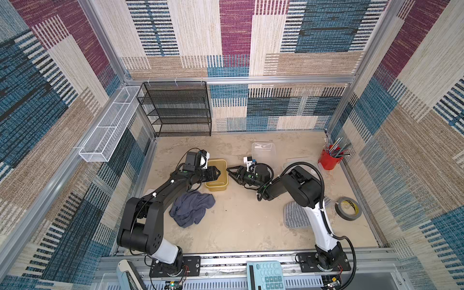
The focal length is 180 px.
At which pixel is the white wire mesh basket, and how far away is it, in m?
(103, 139), 0.739 m
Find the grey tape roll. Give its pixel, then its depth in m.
(338, 210), 0.869 m
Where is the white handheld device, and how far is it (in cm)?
(127, 278), 70.0 cm
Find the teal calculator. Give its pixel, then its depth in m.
(261, 274), 0.710 m
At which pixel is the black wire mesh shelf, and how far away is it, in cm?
(173, 108), 111.4 cm
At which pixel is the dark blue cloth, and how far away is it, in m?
(189, 206), 0.865 m
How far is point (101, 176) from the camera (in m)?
0.786
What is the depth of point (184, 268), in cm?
74.2
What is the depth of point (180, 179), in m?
0.623
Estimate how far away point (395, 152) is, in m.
0.755
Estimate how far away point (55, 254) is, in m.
0.578
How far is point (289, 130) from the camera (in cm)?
127.0
